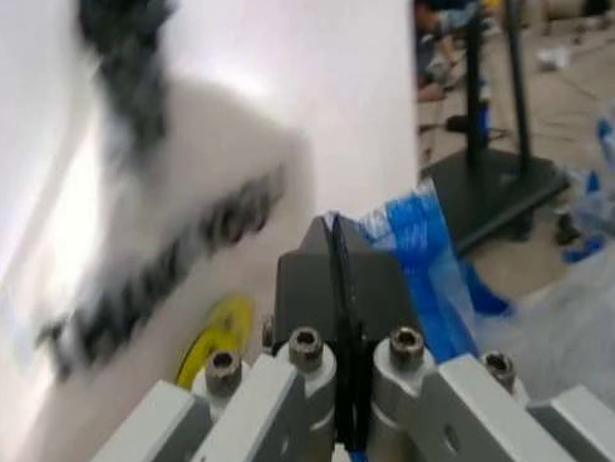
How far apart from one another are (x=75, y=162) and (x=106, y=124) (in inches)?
1.15

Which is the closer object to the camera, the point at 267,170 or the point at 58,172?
the point at 58,172

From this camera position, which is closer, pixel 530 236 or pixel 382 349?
pixel 382 349

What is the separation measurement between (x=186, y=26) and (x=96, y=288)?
18.5 centimetres

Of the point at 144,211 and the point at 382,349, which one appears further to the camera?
the point at 144,211

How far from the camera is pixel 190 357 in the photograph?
33.7cm

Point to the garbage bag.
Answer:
[417, 250]

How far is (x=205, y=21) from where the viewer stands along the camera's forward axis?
1.201 ft

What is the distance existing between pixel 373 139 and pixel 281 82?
0.631 feet

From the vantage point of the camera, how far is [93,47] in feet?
0.961

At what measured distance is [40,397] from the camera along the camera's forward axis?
0.254 m

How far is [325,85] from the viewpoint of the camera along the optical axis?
0.500 meters

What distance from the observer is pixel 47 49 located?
27.4 cm

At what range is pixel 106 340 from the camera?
275 mm

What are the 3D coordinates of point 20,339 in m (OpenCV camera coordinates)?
(-0.189, 0.054, 0.258)

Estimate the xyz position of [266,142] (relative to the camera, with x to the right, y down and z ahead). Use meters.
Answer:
(-0.040, -0.065, 0.403)

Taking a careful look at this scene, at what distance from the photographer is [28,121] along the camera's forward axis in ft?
0.881

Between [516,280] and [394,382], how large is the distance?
1043 millimetres
